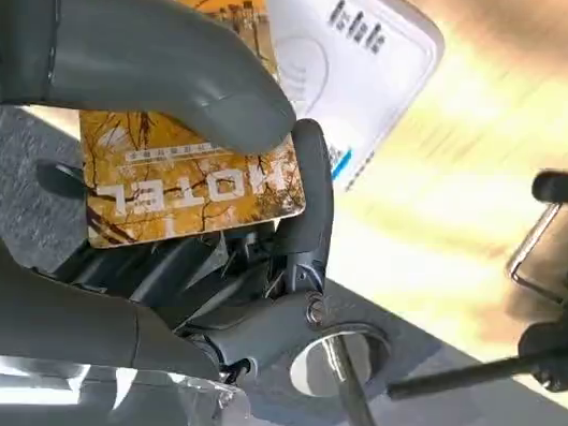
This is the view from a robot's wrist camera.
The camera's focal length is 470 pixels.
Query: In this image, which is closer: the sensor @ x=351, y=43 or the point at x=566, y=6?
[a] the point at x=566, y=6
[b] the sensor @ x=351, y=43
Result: [b] the sensor @ x=351, y=43
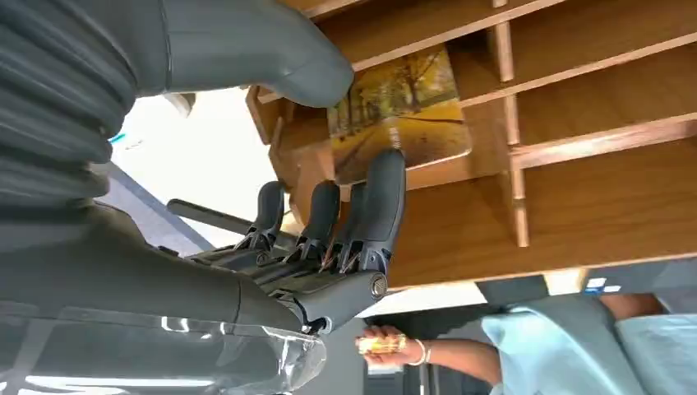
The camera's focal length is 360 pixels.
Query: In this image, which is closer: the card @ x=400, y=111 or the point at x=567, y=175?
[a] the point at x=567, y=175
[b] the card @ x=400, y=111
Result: [b] the card @ x=400, y=111
